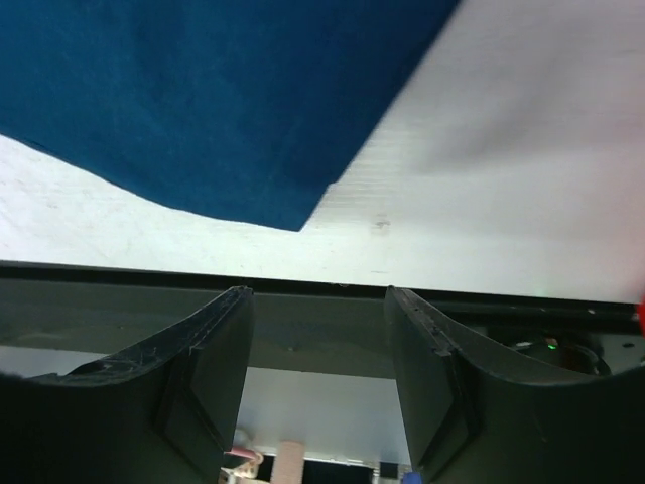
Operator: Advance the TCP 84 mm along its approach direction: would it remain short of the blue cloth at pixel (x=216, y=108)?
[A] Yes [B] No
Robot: [B] No
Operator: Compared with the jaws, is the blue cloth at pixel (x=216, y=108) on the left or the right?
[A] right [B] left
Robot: [B] left
